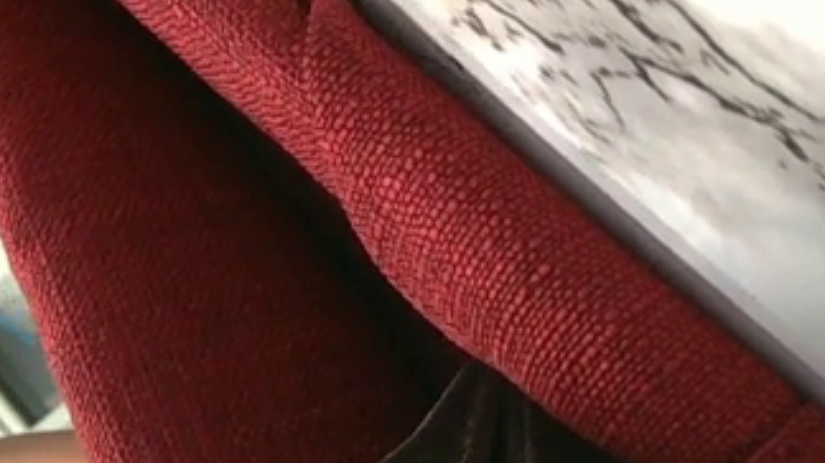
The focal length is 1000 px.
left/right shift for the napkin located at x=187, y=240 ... 4.2cm to the left
